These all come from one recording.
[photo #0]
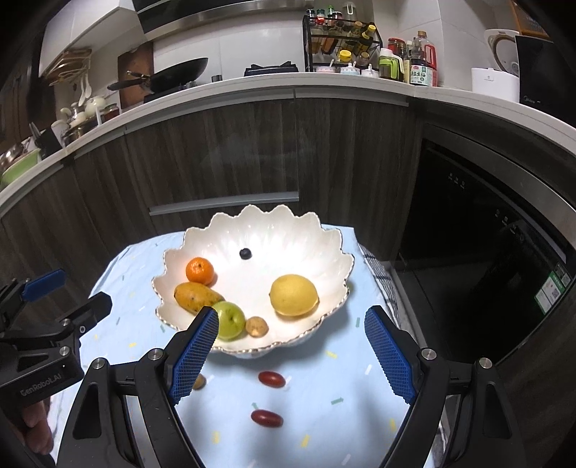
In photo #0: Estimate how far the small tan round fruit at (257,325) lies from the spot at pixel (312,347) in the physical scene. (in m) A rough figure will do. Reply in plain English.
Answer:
The 3D distance between the spot at pixel (312,347) and the small tan round fruit at (257,325) comes to 0.07 m.
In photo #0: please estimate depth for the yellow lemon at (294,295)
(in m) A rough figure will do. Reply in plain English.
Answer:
The yellow lemon at (294,295) sits 0.27 m from the camera.
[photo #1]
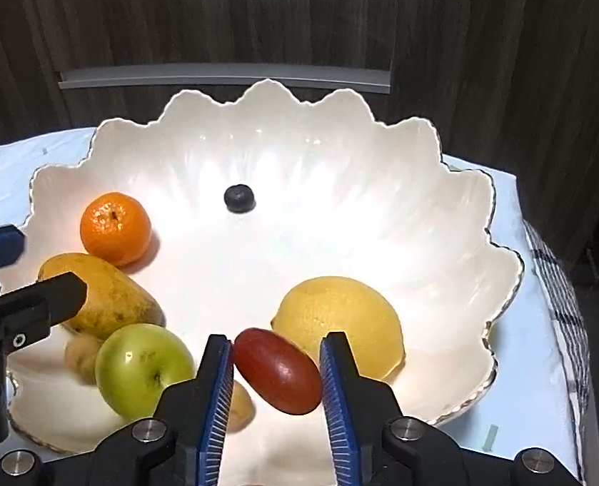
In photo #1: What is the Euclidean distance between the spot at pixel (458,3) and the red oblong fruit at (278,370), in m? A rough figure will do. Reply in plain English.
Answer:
Between the spot at pixel (458,3) and the red oblong fruit at (278,370), the distance is 0.56 m.
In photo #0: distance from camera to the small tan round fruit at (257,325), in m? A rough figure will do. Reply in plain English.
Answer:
The distance from the camera to the small tan round fruit at (257,325) comes out to 0.26 m.
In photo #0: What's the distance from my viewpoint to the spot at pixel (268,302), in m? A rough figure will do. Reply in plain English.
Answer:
Judging by eye, the spot at pixel (268,302) is 0.32 m from the camera.
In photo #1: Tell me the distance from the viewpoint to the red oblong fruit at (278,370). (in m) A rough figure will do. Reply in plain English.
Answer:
The red oblong fruit at (278,370) is at a depth of 0.11 m.
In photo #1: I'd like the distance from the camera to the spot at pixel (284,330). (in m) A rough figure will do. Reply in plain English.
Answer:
The camera sees the spot at pixel (284,330) at a depth of 0.19 m.
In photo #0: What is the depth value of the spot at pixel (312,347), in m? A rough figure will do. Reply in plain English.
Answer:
The camera is separated from the spot at pixel (312,347) by 0.26 m.
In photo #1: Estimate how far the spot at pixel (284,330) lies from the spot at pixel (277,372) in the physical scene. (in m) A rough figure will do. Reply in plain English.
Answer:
The segment joining the spot at pixel (277,372) and the spot at pixel (284,330) has a length of 0.09 m.
